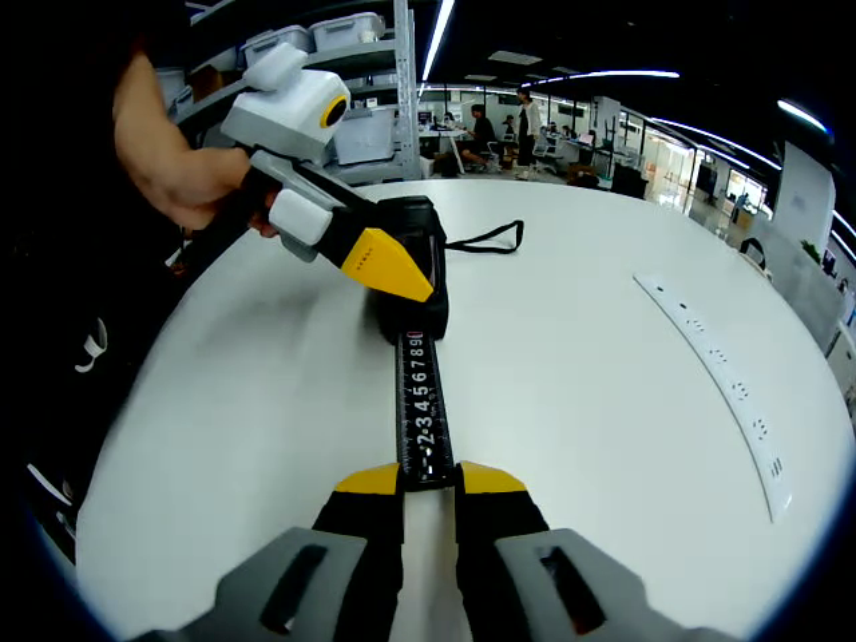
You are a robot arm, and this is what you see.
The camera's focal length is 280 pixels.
The camera sees the tape measure at a depth of 12.3cm.
A gripper closing on the tape measure needs an opening of about 2.4cm.
